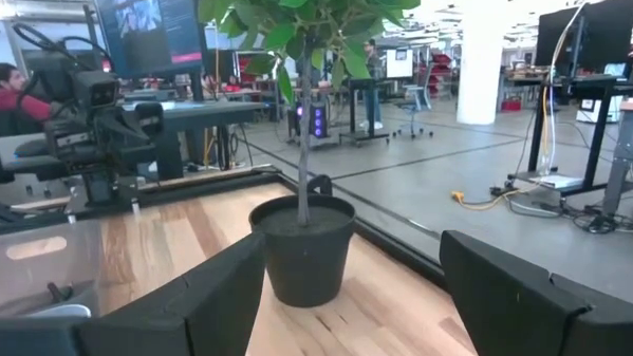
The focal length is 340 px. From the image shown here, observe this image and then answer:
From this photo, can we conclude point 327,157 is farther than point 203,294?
Yes

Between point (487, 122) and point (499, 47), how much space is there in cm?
113.3

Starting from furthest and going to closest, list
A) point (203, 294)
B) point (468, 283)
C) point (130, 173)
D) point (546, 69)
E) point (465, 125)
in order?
point (465, 125) > point (546, 69) > point (130, 173) > point (468, 283) > point (203, 294)

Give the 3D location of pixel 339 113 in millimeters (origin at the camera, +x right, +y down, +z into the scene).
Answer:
(394, -1087, 5837)

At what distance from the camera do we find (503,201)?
2953mm

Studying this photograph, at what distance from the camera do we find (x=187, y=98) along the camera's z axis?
1445mm

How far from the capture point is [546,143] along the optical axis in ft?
10.870

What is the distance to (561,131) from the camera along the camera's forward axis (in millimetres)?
4851

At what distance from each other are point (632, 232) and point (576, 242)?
458mm

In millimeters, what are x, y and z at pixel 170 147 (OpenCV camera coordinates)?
(-475, -99, 1124)

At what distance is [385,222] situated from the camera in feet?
8.686

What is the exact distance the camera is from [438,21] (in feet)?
17.612

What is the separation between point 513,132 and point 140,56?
5.317m

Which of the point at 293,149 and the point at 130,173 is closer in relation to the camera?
the point at 130,173

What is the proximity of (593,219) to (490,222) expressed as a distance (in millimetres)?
728

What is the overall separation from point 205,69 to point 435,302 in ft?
3.055

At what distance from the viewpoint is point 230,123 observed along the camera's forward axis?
125.9 cm

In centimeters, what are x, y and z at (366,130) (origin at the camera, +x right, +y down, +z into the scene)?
(81.6, -77.8, 565.2)

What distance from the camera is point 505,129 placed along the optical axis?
17.506ft

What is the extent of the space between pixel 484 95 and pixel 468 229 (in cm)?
371.0

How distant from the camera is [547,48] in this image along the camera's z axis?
109.67 inches

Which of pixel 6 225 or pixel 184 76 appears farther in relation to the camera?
pixel 184 76

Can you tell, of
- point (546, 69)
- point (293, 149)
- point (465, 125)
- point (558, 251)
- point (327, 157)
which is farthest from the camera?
point (465, 125)
